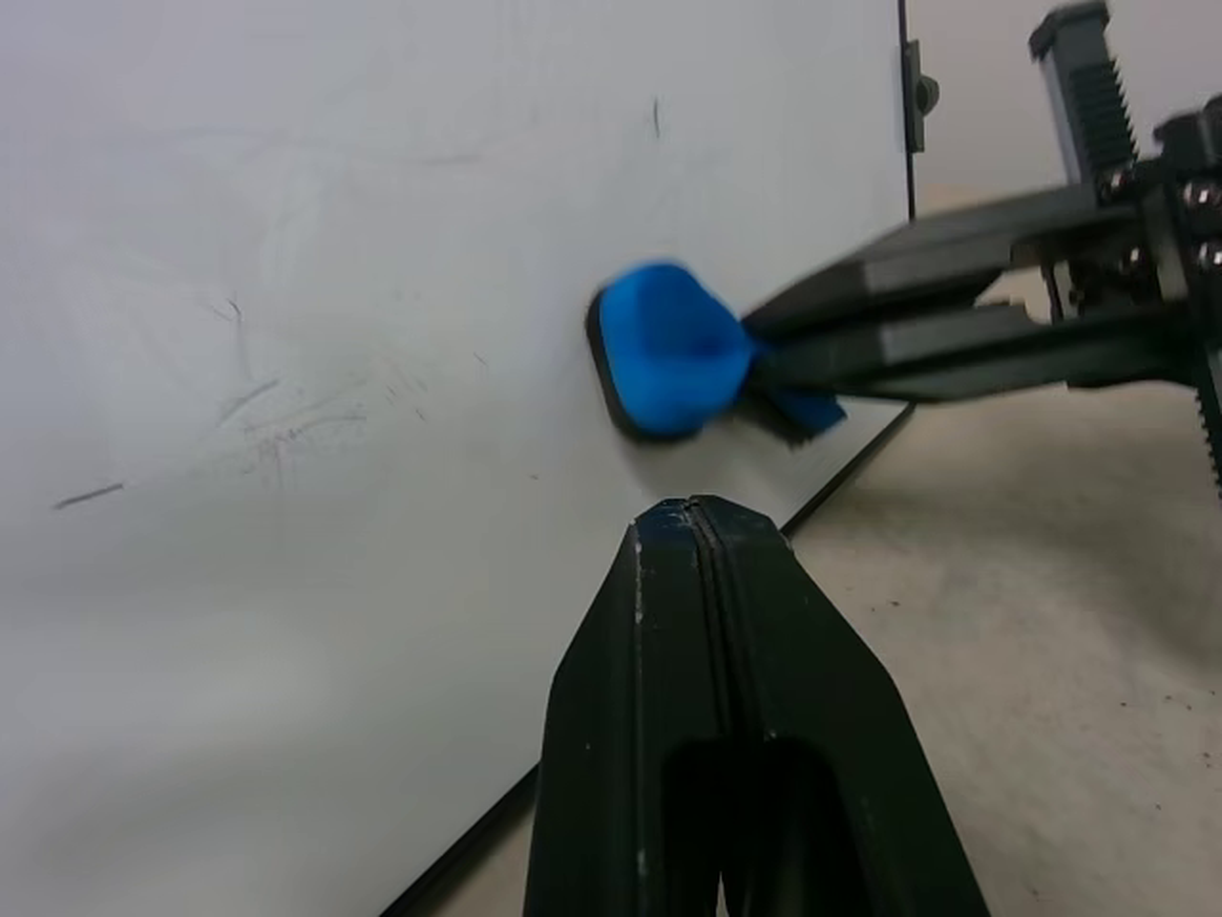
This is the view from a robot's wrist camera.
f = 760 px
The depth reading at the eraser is 14.1 cm.
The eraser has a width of 2.9 cm.
